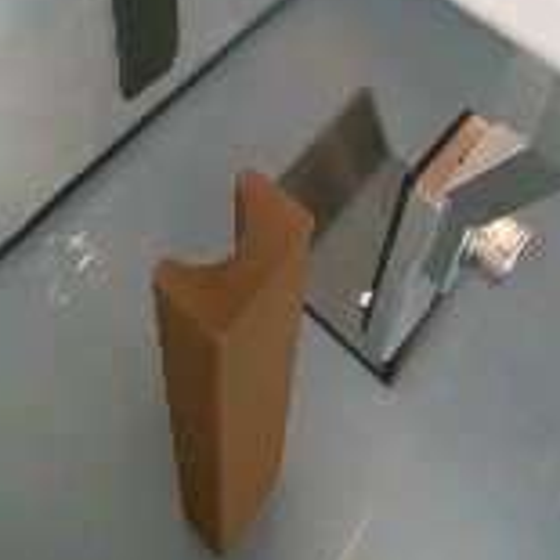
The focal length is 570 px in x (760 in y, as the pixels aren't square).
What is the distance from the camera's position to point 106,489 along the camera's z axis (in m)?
0.289

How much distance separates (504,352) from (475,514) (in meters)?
0.082

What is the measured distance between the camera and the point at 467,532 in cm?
29.6

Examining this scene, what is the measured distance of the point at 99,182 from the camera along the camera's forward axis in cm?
39.0

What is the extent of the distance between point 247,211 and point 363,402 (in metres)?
0.169

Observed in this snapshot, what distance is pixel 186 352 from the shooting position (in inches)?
7.05

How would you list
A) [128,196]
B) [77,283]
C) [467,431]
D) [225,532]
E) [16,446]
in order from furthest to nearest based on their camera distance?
[128,196], [77,283], [467,431], [16,446], [225,532]

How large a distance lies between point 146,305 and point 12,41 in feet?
0.522

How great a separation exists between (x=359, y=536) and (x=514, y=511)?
8.2cm

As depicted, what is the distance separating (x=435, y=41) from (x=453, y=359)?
0.236 m

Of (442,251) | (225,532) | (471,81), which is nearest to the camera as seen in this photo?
(442,251)

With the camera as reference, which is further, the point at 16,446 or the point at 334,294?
the point at 334,294

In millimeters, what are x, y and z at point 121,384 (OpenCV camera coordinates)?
(-92, 45, 319)

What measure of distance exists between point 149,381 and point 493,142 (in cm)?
25.5

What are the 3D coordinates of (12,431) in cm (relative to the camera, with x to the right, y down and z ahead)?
(-14.9, 6.4, 29.9)

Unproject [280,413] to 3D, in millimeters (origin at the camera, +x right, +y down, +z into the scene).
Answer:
(0, 43, 245)

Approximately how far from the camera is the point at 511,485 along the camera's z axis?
0.311m

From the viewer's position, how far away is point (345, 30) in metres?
0.491

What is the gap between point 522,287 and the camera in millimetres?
374

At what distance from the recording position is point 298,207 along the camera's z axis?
18.6cm

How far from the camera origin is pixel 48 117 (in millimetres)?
366

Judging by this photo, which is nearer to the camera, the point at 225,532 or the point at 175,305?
the point at 175,305

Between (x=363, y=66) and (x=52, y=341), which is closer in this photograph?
(x=52, y=341)
